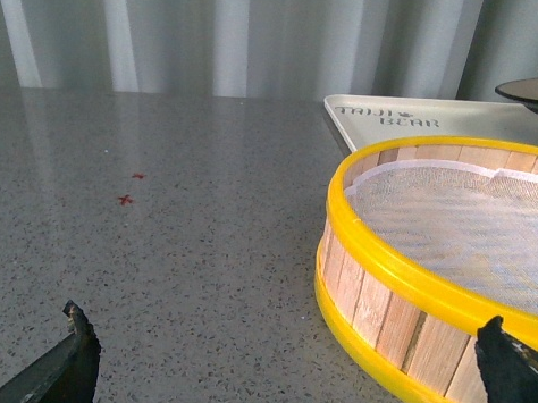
**Relative to my gripper, is the steamer basket near 406,324 on the left or the right?**
It's right for the steamer basket near 406,324.

**how far do the fingers have to go forward to get to the steamer basket near 406,324
Measure in m.**
Approximately 0.072 meters.

